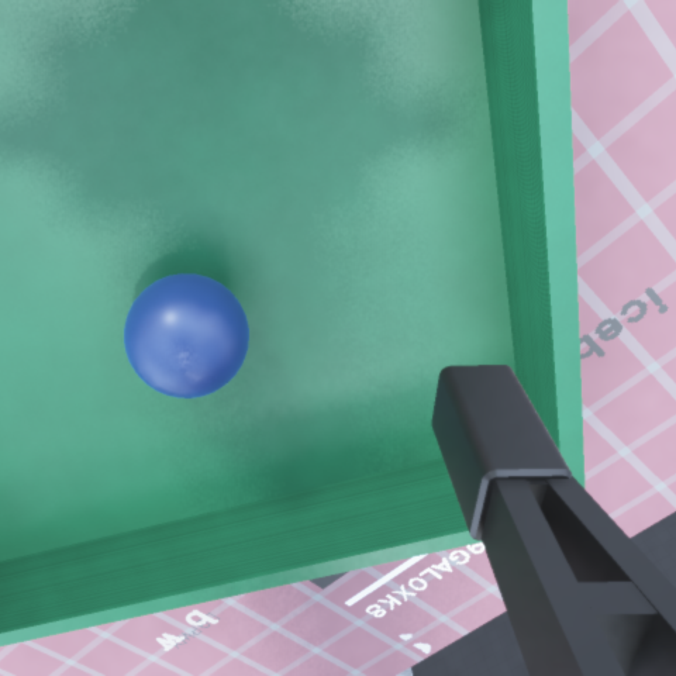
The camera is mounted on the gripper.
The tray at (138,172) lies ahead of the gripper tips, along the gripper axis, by 0.104 meters.
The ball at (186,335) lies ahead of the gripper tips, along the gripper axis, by 0.071 meters.
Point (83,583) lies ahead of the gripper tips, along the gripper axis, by 0.080 meters.
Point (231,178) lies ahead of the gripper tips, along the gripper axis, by 0.105 meters.
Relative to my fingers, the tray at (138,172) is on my left.
